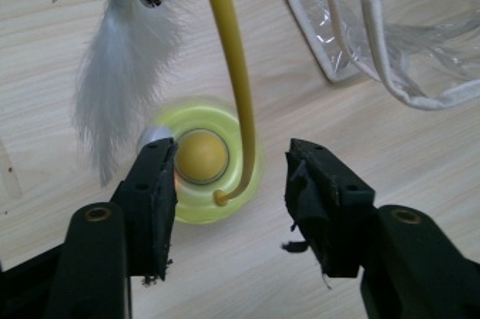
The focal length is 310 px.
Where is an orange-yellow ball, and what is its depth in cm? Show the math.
Location: (201, 154)
Edges: (202, 130), (202, 184)
Size in pixels = 184 - 130 = 54 px
True size ≈ 3.5 cm
Distance = focal length · true size / size in pixels = 310 · 3.5 / 54 = 20.1 cm
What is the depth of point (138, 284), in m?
0.238
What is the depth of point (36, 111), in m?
0.248
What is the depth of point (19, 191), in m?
0.236
